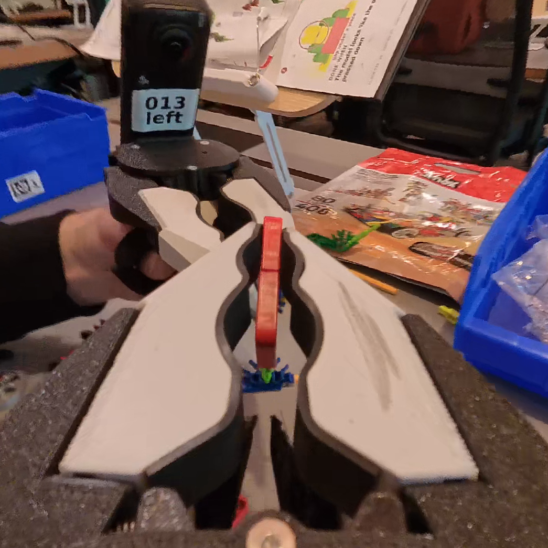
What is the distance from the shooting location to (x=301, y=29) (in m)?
0.400

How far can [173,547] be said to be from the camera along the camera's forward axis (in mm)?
51

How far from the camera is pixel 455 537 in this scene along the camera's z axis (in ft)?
0.183

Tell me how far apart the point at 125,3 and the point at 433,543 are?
0.244 m

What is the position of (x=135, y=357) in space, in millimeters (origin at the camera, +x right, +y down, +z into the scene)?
(-27, 17, 83)

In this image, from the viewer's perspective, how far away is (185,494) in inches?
2.71

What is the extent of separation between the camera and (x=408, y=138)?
1.571 meters

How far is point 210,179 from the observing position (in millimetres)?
245

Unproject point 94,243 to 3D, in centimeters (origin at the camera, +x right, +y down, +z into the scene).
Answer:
(-12.3, -2.1, 28.7)

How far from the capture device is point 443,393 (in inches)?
3.01

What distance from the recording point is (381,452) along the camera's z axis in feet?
0.217

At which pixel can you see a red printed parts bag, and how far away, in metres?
(414, 207), 0.538 metres
